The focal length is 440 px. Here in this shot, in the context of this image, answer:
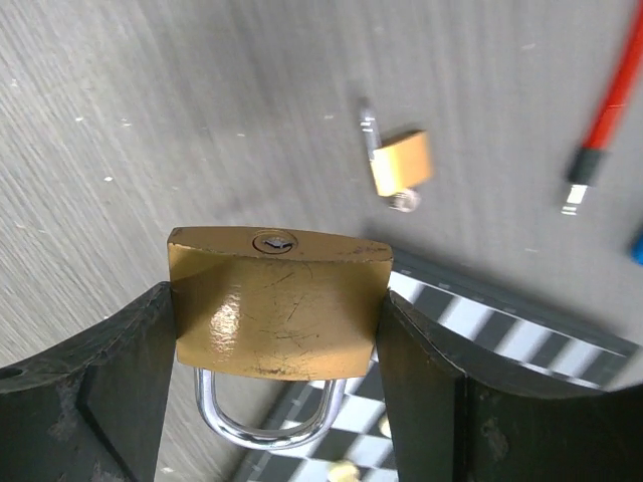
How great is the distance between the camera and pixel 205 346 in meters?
0.133

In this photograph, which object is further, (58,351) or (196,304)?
(196,304)

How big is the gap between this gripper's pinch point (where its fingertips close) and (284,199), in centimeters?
13.3

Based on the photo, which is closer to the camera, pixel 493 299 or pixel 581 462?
pixel 581 462

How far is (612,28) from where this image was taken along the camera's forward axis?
290 mm

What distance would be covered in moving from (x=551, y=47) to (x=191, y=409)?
35.4cm

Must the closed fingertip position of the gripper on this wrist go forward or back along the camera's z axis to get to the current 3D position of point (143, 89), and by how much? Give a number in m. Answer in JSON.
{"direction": "forward", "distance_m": 0.072}

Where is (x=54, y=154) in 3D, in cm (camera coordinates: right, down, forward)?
(-14.3, -4.7, 22.1)

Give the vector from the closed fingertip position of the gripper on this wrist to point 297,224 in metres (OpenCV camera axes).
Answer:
(-0.001, -0.028, 0.136)

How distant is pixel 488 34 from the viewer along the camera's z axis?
26.6 centimetres

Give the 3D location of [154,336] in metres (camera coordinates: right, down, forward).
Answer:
(-0.043, 0.025, 0.108)

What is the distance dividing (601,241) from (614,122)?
0.350 ft

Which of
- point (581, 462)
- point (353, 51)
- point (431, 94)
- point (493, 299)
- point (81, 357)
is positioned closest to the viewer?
point (581, 462)

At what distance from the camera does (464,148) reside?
29.7cm

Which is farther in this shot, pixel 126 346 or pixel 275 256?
pixel 275 256

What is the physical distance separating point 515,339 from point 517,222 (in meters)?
0.100

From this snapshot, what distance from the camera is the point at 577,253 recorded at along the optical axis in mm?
375

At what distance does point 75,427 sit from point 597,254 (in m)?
0.416

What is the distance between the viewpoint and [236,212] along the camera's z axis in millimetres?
267

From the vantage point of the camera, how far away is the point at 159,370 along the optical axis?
0.368 ft

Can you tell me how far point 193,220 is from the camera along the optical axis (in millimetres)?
261

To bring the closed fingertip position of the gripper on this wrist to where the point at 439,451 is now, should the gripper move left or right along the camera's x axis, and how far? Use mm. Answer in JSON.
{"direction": "right", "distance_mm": 37}

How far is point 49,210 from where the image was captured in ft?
0.763

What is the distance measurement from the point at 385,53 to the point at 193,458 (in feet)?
1.105

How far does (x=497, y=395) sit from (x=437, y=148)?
247mm

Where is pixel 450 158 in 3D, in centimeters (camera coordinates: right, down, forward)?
(8.5, -5.5, 29.7)

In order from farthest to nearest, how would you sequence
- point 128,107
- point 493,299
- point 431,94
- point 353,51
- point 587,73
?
point 493,299 > point 587,73 > point 431,94 > point 353,51 > point 128,107
